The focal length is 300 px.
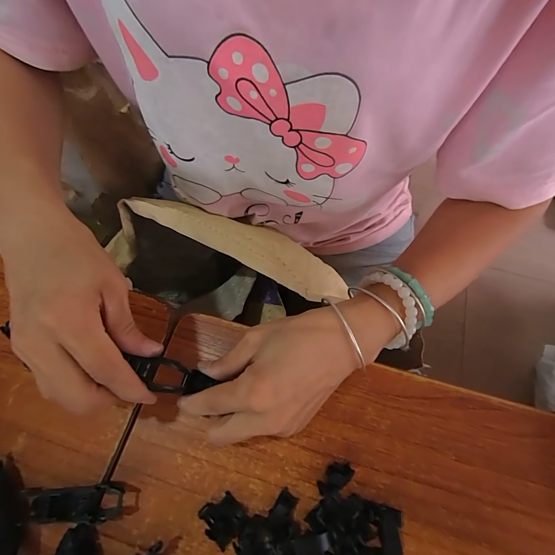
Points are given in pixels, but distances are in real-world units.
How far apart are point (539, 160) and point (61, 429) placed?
38.4 centimetres

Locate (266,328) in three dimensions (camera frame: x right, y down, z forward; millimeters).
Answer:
(-7, 33, 198)

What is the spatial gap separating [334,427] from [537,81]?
0.240 meters

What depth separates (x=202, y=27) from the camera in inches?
5.62

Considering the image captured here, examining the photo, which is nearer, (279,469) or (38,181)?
(38,181)

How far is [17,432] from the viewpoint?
0.737ft

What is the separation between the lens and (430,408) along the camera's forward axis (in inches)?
8.79

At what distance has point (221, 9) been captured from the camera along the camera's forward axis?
0.135 m

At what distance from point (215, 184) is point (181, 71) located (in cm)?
11.0

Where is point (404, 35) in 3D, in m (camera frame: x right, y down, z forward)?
(0.053, -0.101, 0.126)

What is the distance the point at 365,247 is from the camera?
1.297 feet

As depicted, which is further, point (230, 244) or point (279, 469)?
point (230, 244)

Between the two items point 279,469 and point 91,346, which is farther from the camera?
point 279,469

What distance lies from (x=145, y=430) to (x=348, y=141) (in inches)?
9.55

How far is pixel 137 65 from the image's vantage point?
0.175m

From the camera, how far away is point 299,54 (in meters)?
0.138

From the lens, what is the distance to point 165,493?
0.677 ft

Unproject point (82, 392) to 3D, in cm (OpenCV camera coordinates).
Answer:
(-10.6, 6.3, 16.4)

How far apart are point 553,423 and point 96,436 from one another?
33.5 cm

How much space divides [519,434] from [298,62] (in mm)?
279

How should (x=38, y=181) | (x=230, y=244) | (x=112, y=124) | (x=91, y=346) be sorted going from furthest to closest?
(x=112, y=124) > (x=230, y=244) > (x=38, y=181) > (x=91, y=346)

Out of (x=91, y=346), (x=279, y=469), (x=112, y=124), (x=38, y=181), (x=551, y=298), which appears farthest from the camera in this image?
(x=551, y=298)

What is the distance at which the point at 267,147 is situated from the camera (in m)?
0.203
